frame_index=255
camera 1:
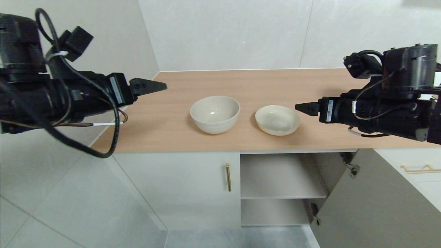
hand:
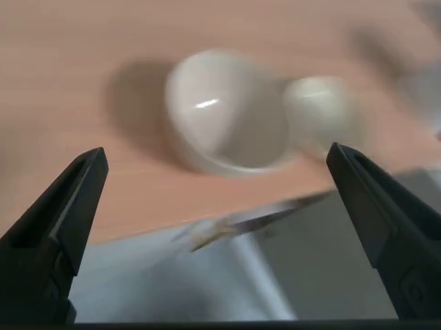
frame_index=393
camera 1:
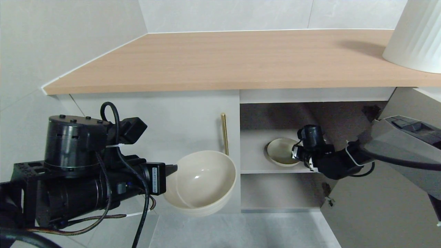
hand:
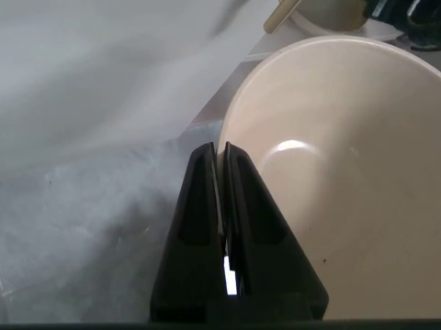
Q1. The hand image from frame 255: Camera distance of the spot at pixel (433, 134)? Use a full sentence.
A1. The distance from the camera to the spot at pixel (433, 134) comes out to 0.573 m.

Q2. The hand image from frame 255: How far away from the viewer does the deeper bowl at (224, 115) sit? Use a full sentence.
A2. The distance between the lens and the deeper bowl at (224, 115) is 0.318 m.

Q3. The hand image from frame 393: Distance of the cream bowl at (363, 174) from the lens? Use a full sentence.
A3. In camera coordinates, the cream bowl at (363, 174) has a depth of 0.179 m.

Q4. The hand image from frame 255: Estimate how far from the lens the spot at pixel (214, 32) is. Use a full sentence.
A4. The depth of the spot at pixel (214, 32) is 0.415 m.

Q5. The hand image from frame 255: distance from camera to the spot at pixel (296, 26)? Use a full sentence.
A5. The distance from the camera to the spot at pixel (296, 26) is 0.543 m.

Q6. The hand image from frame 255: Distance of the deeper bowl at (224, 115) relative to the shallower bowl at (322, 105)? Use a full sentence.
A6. The distance from the shallower bowl at (322, 105) to the deeper bowl at (224, 115) is 0.191 m.

